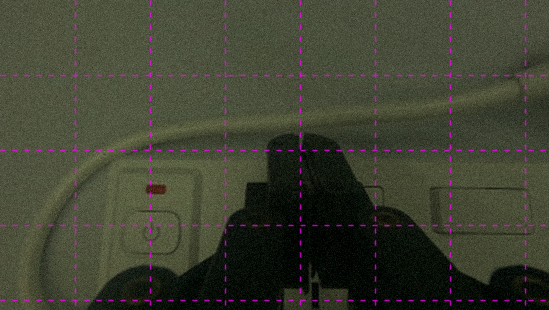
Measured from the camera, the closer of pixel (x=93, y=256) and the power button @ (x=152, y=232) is the power button @ (x=152, y=232).
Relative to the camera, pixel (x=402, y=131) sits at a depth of 135 mm.
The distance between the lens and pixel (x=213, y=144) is 135 mm.
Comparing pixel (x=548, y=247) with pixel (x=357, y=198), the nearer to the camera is pixel (x=357, y=198).
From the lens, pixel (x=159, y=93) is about 144 mm away.
